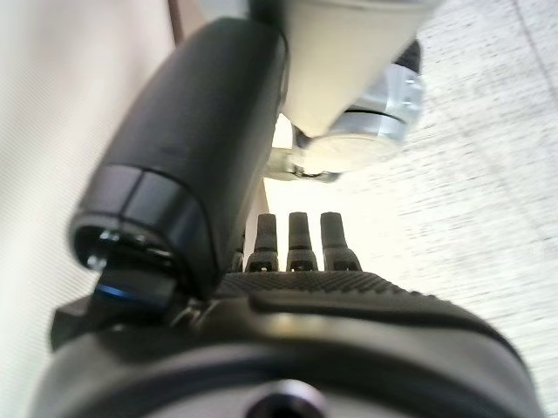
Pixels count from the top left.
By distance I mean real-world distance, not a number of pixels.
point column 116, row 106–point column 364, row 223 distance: 47 centimetres.
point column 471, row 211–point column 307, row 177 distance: 31 centimetres.
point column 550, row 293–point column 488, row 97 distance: 37 centimetres.
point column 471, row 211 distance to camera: 49 centimetres.
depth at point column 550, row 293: 47 centimetres.
